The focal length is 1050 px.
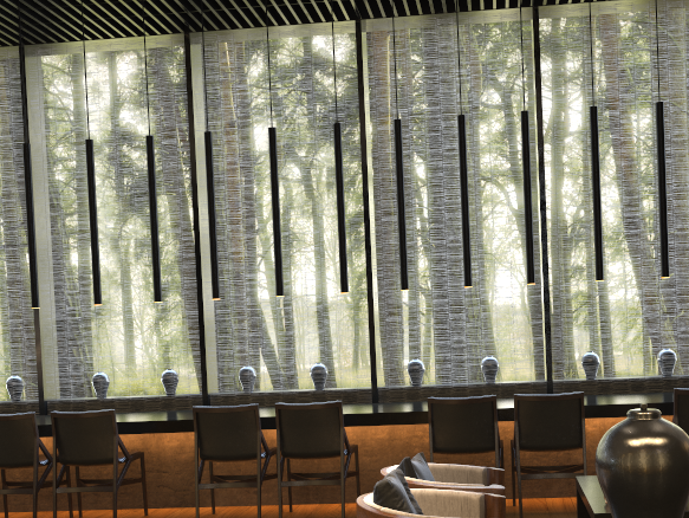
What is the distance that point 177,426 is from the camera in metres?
7.61

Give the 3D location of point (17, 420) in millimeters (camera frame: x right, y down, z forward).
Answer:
(-2277, 1128, 7313)

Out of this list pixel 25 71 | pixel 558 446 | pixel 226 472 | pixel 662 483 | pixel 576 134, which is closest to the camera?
pixel 662 483

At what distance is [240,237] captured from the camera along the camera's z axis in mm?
9274

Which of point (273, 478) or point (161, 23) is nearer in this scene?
point (273, 478)

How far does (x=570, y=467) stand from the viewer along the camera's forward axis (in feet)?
23.0

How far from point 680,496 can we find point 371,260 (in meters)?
6.06

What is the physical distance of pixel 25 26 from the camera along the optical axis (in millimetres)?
9133

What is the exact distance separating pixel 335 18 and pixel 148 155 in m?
2.10

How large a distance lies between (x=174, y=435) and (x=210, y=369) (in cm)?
134

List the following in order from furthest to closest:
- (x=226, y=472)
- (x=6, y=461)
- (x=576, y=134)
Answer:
(x=576, y=134), (x=226, y=472), (x=6, y=461)

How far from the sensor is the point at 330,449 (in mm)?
7045

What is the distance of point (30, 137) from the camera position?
9566 mm

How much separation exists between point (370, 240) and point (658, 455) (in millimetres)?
6091

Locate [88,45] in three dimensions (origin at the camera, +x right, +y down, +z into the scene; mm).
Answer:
(-2268, -1871, 9656)

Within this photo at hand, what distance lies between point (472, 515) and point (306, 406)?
270 cm

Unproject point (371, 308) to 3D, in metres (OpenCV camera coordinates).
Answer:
(0.23, 0.43, 9.00)

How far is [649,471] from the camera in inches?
119

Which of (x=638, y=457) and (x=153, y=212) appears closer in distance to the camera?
(x=638, y=457)

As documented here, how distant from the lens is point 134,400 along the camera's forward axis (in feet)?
30.6

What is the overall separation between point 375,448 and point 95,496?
2.21m

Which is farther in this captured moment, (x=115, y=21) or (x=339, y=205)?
(x=115, y=21)

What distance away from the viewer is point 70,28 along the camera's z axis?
9.28 meters
